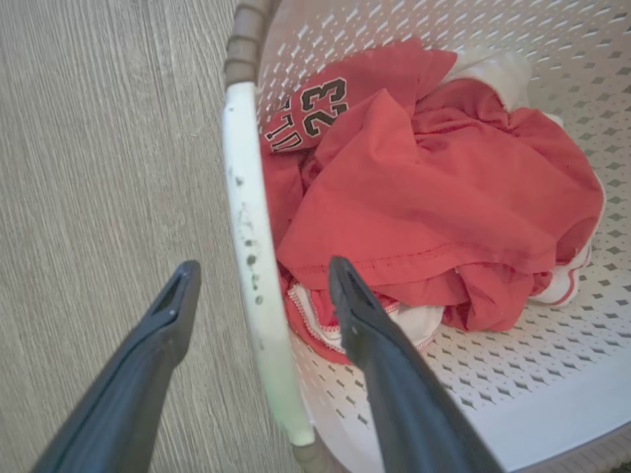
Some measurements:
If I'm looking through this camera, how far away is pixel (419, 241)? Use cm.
20.9 cm
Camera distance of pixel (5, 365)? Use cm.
20.6 cm
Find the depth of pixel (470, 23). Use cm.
20.8 cm
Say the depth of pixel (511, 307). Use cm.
23.6 cm
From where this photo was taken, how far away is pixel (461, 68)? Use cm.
22.8 cm
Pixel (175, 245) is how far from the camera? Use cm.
24.1 cm
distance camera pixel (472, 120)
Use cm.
23.4 cm
